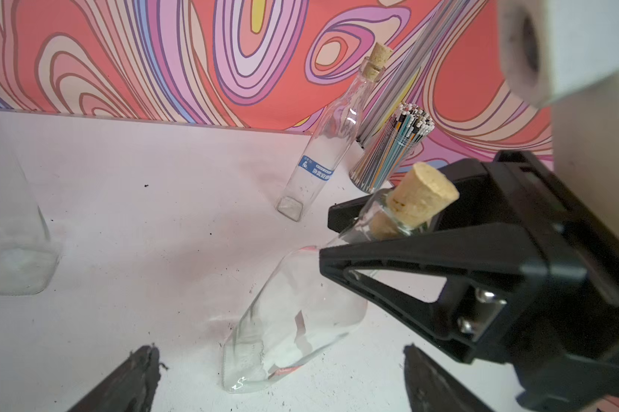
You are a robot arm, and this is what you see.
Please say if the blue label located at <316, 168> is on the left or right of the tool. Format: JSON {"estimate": "right"}
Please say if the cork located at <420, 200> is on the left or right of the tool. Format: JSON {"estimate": "right"}
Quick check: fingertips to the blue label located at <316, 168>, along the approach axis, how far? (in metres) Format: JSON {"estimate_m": 0.309}
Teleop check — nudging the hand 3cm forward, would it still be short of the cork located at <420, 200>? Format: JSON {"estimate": true}
